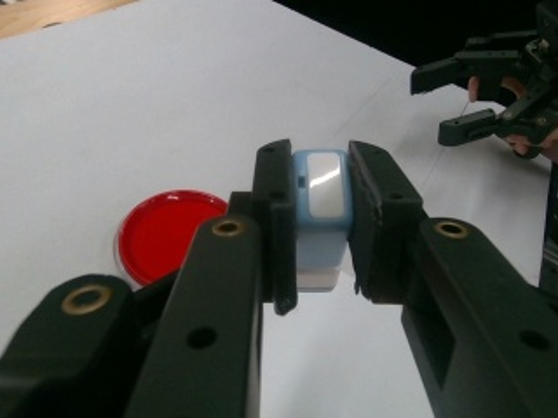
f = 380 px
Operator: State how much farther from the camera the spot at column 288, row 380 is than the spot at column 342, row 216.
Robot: 9.8 centimeters
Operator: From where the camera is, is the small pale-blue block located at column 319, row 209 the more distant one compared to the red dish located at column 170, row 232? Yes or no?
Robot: No
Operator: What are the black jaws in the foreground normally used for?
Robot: Gripping and holding objects
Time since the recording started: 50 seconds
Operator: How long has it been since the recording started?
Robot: 50 seconds
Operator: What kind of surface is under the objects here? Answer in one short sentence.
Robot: They are over a flat, white surface.
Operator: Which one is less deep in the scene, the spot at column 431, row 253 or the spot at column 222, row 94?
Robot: The spot at column 431, row 253
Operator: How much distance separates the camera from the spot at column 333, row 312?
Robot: 23.0 centimeters
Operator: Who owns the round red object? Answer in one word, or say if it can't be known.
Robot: Unknown
